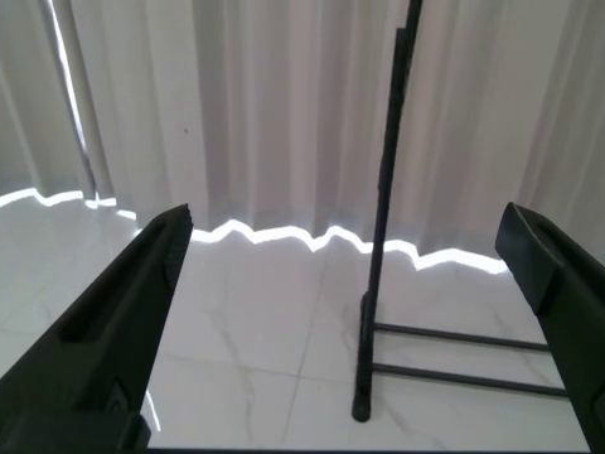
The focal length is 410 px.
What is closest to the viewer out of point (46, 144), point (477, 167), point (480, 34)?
point (480, 34)

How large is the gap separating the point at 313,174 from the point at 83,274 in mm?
759

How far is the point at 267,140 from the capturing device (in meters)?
1.275

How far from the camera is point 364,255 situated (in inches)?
53.67

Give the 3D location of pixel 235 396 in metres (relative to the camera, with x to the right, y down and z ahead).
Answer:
(-0.152, 0.387, 0.934)

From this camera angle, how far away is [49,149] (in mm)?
1514

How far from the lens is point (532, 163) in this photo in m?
1.167

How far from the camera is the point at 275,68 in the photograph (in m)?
1.172

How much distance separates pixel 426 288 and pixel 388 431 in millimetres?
502

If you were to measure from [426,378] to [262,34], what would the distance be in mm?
998

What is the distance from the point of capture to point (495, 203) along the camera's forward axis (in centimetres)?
124.0

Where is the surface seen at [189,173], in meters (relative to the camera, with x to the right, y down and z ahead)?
(-0.366, -0.174, 1.348)

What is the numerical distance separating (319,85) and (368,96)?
0.150 metres

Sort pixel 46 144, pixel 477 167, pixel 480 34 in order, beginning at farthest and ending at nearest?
pixel 46 144
pixel 477 167
pixel 480 34

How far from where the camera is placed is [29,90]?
4.607ft

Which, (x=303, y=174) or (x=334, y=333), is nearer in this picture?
(x=334, y=333)

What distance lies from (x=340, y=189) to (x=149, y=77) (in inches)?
26.71

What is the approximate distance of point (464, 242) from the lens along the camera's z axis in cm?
132.7

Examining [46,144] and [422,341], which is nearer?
[422,341]

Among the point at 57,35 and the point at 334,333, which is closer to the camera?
the point at 334,333

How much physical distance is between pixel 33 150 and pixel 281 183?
941 millimetres

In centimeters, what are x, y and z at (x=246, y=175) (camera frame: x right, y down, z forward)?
(-18.1, -16.6, 134.7)

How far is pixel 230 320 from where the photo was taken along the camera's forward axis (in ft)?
3.688
